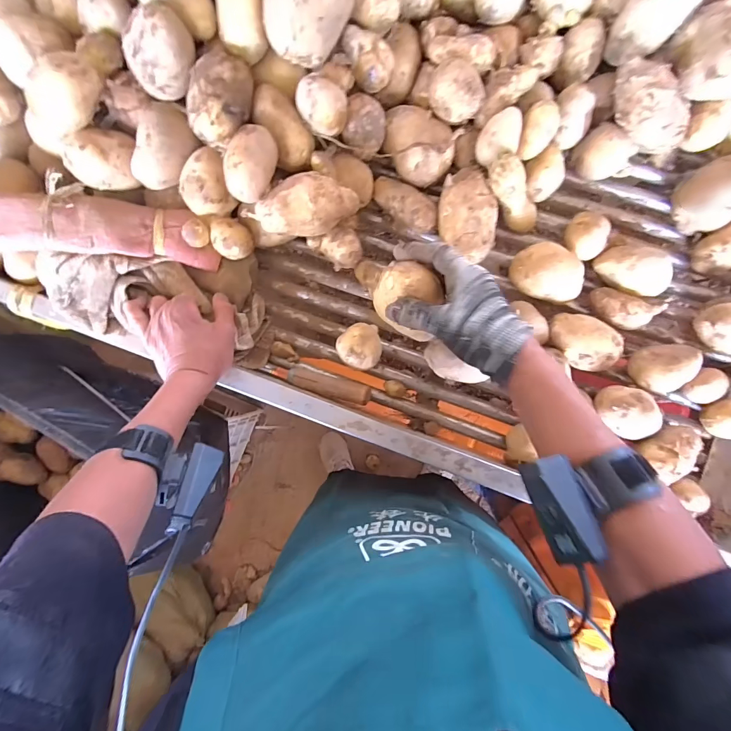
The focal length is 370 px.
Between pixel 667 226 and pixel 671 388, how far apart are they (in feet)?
0.629

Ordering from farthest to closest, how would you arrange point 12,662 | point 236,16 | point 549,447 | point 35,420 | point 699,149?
1. point 35,420
2. point 699,149
3. point 236,16
4. point 549,447
5. point 12,662

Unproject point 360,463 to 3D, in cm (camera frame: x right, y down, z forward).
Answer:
(-1.5, 31.1, 117.3)

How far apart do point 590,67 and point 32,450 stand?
1198 millimetres

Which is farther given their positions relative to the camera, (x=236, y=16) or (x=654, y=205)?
(x=654, y=205)

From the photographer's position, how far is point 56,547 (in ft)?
0.694

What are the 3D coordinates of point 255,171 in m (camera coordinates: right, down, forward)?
(-0.111, -0.196, 0.372)

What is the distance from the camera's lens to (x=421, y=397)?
0.467 metres

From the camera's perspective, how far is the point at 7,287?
1.531 ft

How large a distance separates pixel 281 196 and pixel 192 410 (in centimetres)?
24.1

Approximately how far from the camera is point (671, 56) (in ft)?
1.330

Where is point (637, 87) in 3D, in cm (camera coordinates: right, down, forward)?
(27.6, -28.2, 37.5)

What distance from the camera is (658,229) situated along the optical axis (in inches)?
17.35

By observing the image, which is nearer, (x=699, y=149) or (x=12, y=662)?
(x=12, y=662)

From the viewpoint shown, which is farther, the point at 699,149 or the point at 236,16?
the point at 699,149

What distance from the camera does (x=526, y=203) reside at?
1.407ft

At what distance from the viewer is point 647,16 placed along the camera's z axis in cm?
38.4

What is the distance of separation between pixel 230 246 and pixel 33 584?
0.341 meters

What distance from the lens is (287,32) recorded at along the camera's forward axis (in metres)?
0.343

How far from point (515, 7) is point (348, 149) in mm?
246

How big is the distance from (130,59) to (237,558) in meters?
1.367

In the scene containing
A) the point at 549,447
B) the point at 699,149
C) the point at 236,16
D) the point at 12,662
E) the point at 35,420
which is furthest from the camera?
the point at 35,420

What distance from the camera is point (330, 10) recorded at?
0.345 meters
